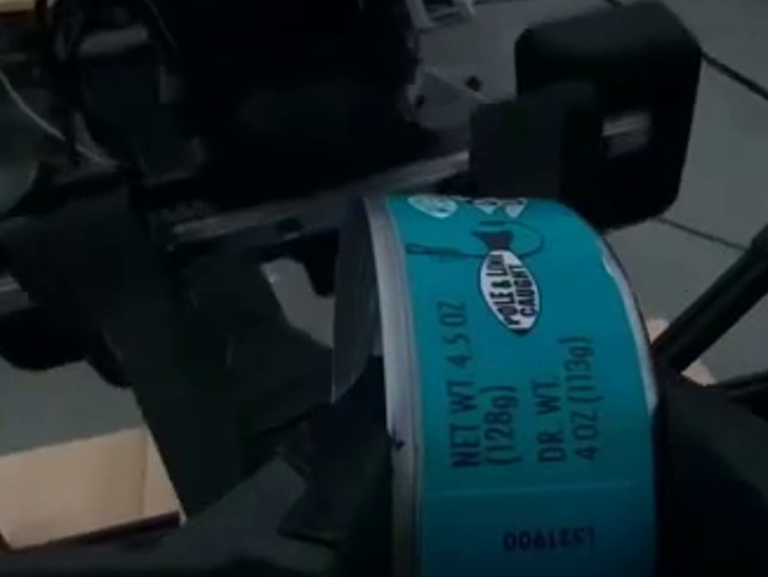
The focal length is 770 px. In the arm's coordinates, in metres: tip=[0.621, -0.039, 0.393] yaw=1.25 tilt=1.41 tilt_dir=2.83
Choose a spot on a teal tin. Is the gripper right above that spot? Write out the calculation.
Teal tin: pixel (519, 382)
Where the gripper would land: (536, 403)
Gap right in the image ≈ -0.004 m
Gap up in the image ≈ -0.017 m (measured parallel to the ground, though from here the point appears above the landing spot)
Image right, in the arm's axes = (cos(yaw), sin(yaw)) = (cos(1.25), sin(1.25)) = (0.315, 0.949)
Image up, in the arm's axes = (-sin(yaw), cos(yaw)) = (-0.949, 0.315)
Move = gap right · image right + gap up · image up = -0.004 · (0.315, 0.949) + (-0.017) · (-0.949, 0.315) = (0.015, -0.009) m
Target = tip + move = (0.621, -0.039) + (0.015, -0.009) = (0.636, -0.048) m
Length of the move = √(0.015² + (-0.009)²) = 0.017 m
Lined up (within 0.02 m)? 0.017 < 0.02, so yes
